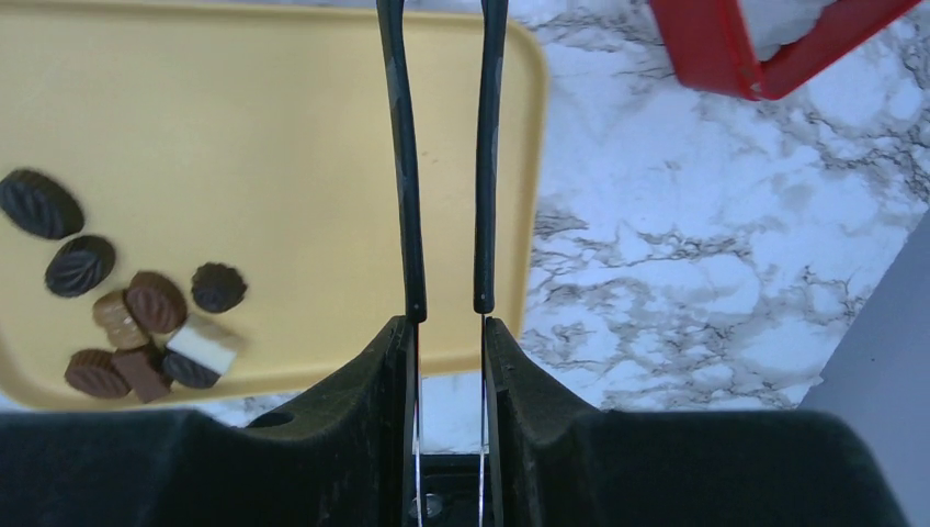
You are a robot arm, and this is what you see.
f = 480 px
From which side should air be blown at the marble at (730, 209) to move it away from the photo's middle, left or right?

Left.

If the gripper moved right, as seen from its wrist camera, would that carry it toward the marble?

Yes.

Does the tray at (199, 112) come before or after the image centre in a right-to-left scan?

After.

